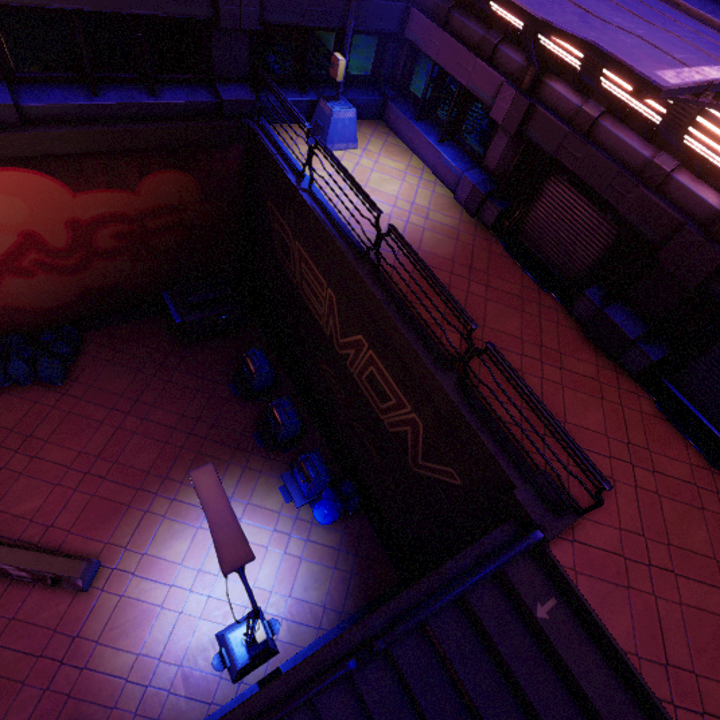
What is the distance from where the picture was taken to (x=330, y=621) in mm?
10363

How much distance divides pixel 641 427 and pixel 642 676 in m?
4.32

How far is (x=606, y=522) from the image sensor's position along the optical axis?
7004mm

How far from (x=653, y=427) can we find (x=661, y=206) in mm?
4272

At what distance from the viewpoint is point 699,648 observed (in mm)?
6153

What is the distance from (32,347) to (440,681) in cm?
1263

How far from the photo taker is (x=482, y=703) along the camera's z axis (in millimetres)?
6206

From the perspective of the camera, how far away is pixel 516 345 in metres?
8.95

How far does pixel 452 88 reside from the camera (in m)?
11.5

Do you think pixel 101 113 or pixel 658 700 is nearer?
pixel 658 700

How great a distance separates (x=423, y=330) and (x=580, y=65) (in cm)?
551

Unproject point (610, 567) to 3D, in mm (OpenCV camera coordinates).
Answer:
(3907, 3216, 6581)

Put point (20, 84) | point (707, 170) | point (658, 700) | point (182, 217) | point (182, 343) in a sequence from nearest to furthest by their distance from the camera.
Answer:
point (658, 700) → point (707, 170) → point (20, 84) → point (182, 217) → point (182, 343)

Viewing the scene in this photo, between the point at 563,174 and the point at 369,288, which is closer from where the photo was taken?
the point at 369,288

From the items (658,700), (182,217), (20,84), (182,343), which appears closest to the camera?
(658,700)

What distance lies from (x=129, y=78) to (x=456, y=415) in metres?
10.3

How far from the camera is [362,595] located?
10805 mm

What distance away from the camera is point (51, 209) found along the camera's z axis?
10.6 metres

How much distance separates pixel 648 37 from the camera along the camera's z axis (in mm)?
4411

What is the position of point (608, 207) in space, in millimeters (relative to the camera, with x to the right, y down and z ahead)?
(5245, -3204, 8749)

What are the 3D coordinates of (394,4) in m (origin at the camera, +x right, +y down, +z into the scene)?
(0.92, -9.14, 10.86)

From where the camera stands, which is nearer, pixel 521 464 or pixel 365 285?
pixel 521 464

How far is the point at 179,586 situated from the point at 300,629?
2.95m
